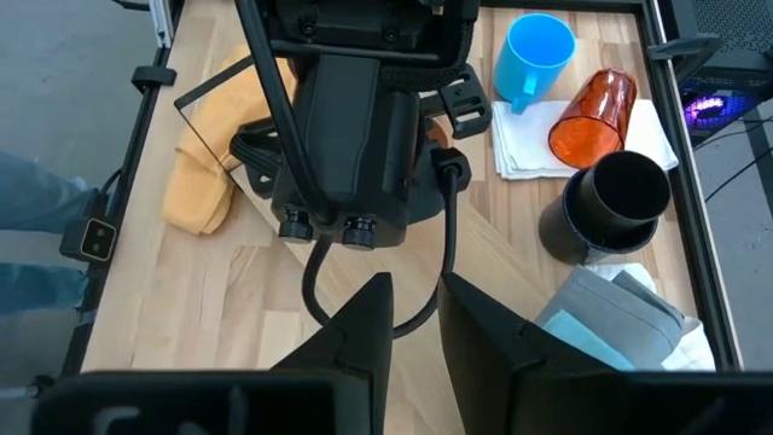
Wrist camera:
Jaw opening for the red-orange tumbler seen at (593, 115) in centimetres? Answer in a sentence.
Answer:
The span of the red-orange tumbler seen at (593, 115) from edge to edge is 8.3 cm.
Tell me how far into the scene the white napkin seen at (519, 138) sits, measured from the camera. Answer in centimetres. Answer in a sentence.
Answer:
In this image, the depth of the white napkin seen at (519, 138) is roughly 53.8 cm.
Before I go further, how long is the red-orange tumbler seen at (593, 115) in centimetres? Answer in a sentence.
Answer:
In the real world, the longest dimension of the red-orange tumbler seen at (593, 115) is about 13.4 cm.
